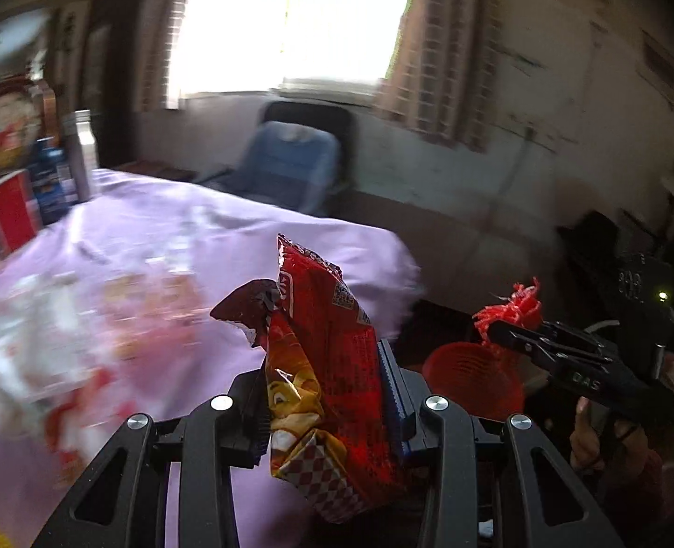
**Question:** Say the depth of the blue chair at pixel (282, 165). Report lengths in cm. No need to be exact.
**Answer:** 105 cm

**Question:** How far is it from the red bin at pixel (473, 379) over to the crumpled red snack wrapper at pixel (324, 351) in cm? No need to be exact.
**Answer:** 51 cm

**Question:** Which of these is closer to the viewer: the crumpled red snack wrapper at pixel (324, 351) or pixel (414, 80)?
**Answer:** The crumpled red snack wrapper at pixel (324, 351)

**Question:** The table at pixel (165, 230) or pixel (124, 407), farther from camera?
**Answer:** The table at pixel (165, 230)

**Question:** what depth is the red bin at pixel (473, 379) at
Report lengths in cm. No need to be exact.
**Answer:** 49 cm

**Question:** Is distance camera to pixel (524, 123) smaller than 120 cm?
**Answer:** Yes

**Question:** How far is it from the table at pixel (165, 230) over to the blue chair at pixel (282, 165) in cm? No need to be exact.
**Answer:** 76 cm

